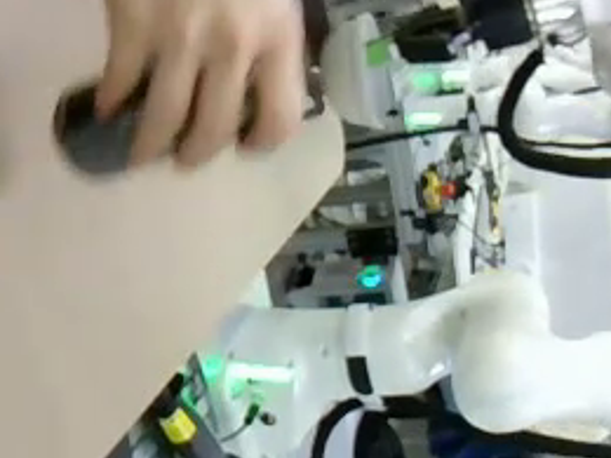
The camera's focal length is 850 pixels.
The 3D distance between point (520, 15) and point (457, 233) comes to 130.1 centimetres.
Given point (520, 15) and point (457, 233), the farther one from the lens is point (457, 233).
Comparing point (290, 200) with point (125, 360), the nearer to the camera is point (125, 360).
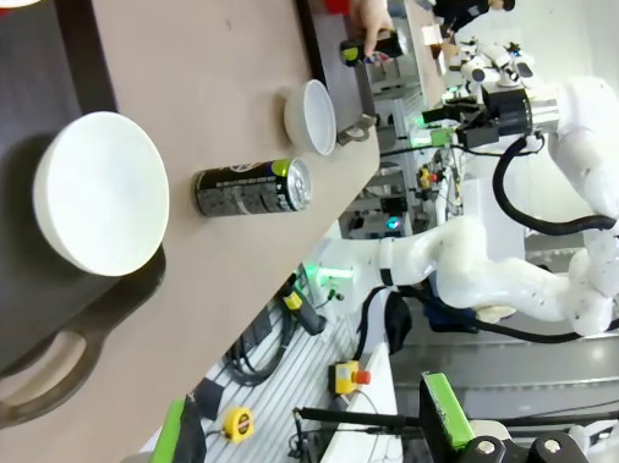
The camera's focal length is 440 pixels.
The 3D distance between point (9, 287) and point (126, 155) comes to 13.2 centimetres.
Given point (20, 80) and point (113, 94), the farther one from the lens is point (113, 94).
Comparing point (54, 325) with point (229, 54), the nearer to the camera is point (54, 325).
